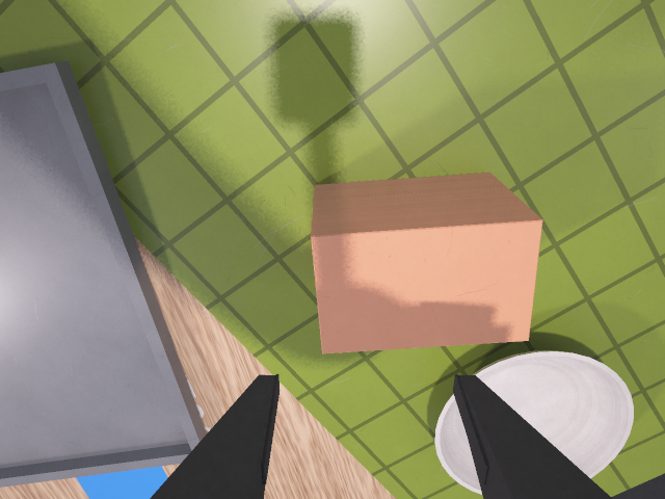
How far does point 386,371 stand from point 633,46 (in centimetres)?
21.6

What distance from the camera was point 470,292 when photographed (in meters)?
0.202

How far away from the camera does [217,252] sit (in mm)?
269

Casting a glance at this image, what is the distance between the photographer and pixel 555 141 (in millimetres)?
245

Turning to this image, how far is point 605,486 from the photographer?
34.8cm

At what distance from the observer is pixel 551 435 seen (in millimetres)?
321

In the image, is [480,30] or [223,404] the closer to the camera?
[480,30]

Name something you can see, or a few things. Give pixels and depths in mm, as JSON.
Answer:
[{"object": "block", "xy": [423, 263], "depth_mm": 196}, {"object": "bowl", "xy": [553, 404], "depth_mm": 311}]

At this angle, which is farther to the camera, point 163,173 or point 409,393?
point 409,393

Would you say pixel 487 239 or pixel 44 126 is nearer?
pixel 487 239

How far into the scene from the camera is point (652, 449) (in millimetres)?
334

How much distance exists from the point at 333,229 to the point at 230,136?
0.277 ft

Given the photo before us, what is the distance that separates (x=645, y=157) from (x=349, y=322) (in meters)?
0.177

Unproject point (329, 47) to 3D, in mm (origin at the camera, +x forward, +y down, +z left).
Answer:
(226, -94, 1)

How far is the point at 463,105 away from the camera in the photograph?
0.237 metres

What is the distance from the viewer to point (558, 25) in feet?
0.730

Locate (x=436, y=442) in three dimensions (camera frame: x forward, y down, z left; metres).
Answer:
(0.295, 0.117, -0.063)

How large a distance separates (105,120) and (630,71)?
254 mm
